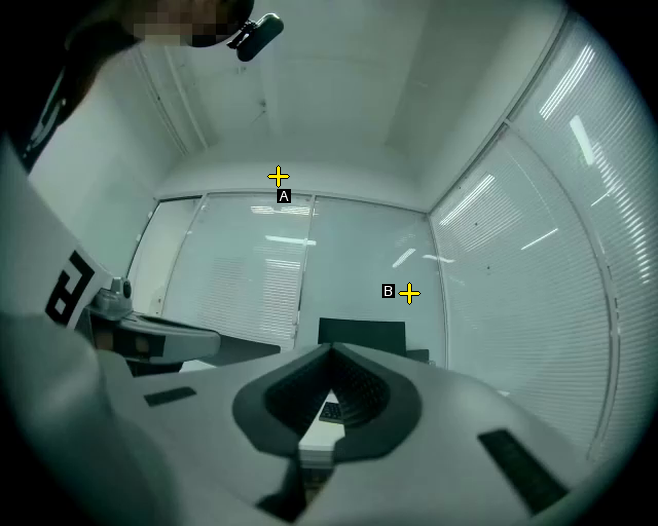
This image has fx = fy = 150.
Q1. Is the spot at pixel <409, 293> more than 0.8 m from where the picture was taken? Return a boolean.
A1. True

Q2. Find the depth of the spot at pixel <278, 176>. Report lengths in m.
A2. 1.57 m

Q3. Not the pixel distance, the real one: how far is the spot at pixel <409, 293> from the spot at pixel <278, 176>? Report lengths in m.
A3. 1.81 m

